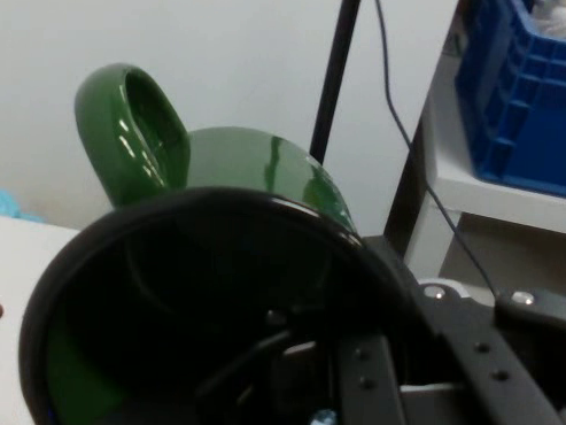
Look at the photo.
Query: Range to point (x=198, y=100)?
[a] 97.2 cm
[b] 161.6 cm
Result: a
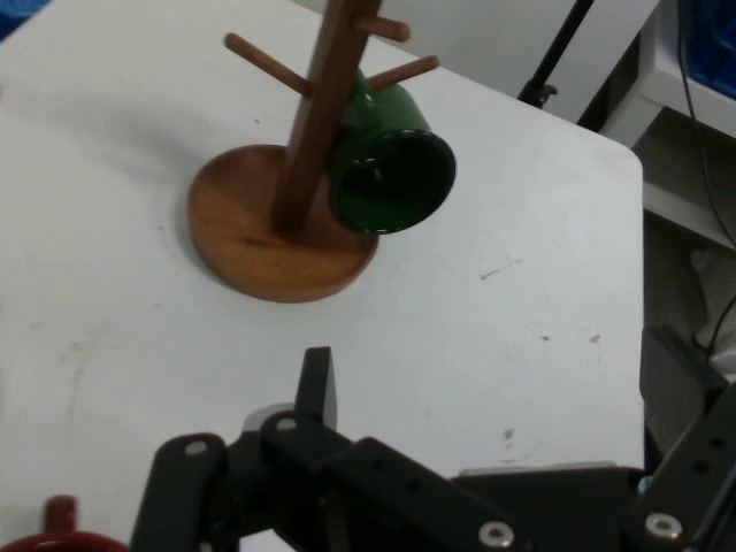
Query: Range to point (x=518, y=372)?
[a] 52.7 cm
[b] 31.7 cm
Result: a
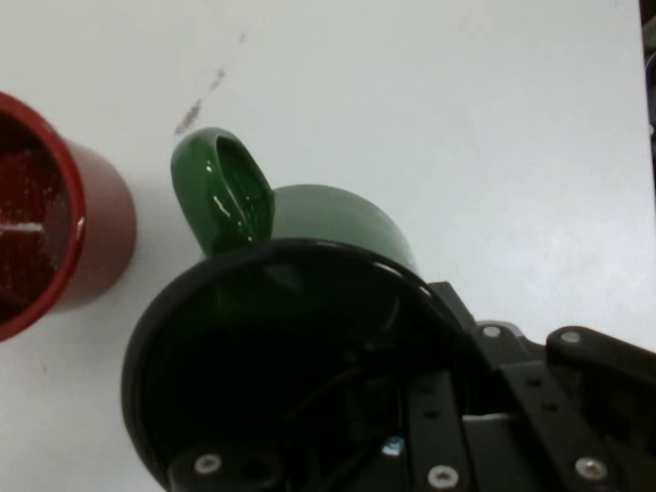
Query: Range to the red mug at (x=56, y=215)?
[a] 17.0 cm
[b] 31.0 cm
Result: b
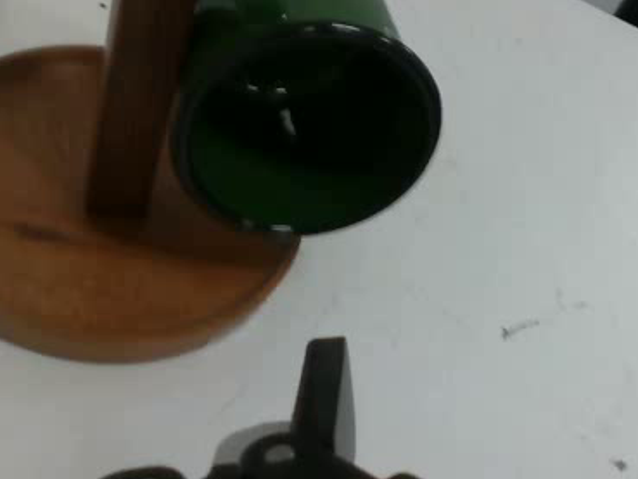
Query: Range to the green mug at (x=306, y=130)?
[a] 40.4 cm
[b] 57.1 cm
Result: a
